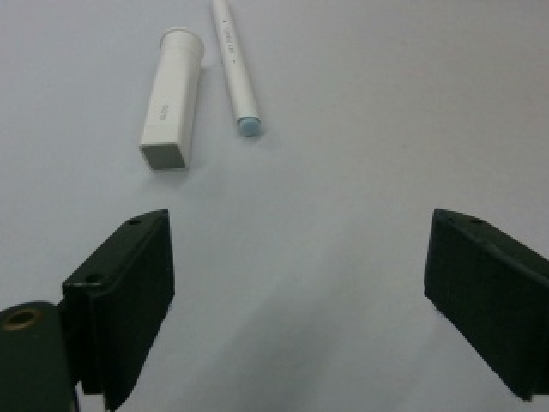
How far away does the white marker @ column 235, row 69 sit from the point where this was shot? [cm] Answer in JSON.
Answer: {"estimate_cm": 21.9}
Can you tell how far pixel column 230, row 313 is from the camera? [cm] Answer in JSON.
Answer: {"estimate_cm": 14.1}
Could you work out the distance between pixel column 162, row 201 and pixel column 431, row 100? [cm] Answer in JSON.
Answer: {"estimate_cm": 15.5}
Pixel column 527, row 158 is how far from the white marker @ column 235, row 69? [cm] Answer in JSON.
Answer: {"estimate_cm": 16.1}
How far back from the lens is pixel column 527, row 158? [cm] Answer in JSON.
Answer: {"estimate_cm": 18.0}
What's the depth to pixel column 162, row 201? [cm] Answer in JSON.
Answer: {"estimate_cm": 17.4}
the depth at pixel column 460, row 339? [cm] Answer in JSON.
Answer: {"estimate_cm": 13.2}
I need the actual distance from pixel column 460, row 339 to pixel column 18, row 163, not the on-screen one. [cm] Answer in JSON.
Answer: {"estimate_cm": 22.1}
